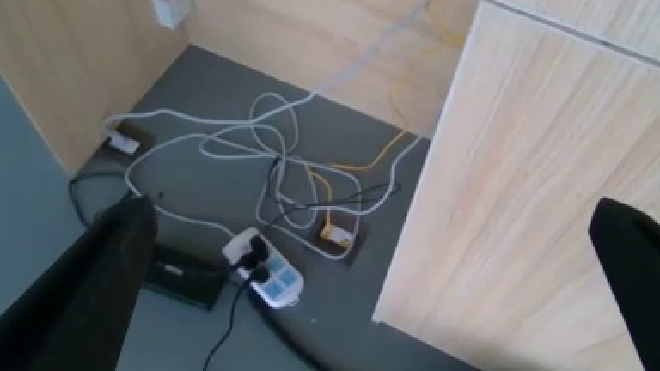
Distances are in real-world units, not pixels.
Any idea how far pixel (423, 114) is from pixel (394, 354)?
Around 18.6 in

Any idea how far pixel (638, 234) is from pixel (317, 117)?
Around 43.6 in

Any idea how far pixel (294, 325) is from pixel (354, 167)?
Around 13.6 in

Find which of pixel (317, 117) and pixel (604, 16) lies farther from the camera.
Pixel (317, 117)

